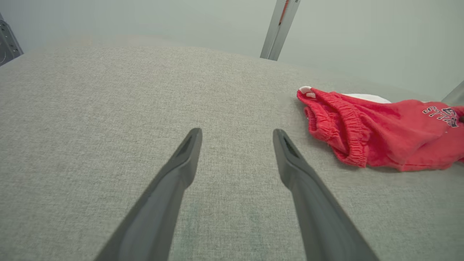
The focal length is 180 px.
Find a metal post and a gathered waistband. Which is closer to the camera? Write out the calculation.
Metal post: pixel (278, 29), depth ≈ 65.2 cm
Gathered waistband: pixel (344, 130), depth ≈ 20.9 cm
Compare the depths: 20.9 < 65.2
Closer: gathered waistband
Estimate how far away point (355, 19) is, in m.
0.63
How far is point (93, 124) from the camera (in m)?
0.18
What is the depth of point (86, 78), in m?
0.23
